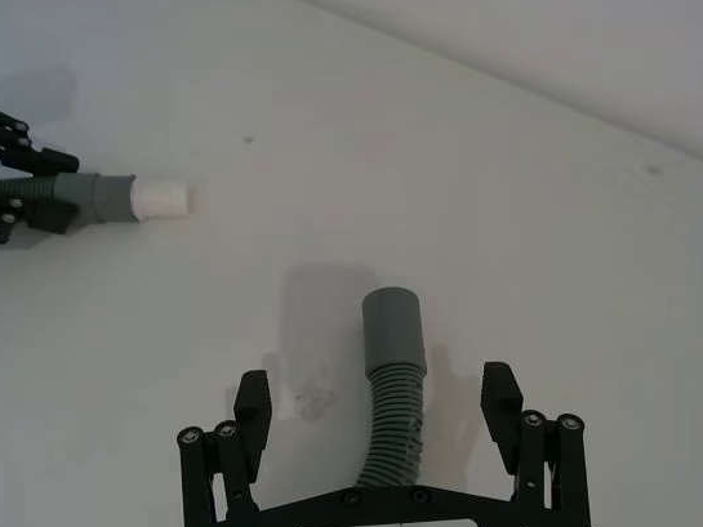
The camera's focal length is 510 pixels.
1. From where the camera stands, is pixel (x=637, y=420) or pixel (x=369, y=209) closer?
pixel (x=637, y=420)
2. Check whether the distance from the camera to pixel (x=481, y=434) exceeds 400 mm.
nope
3. So how far is pixel (x=198, y=336) from pixel (x=637, y=420)?
approximately 216 mm
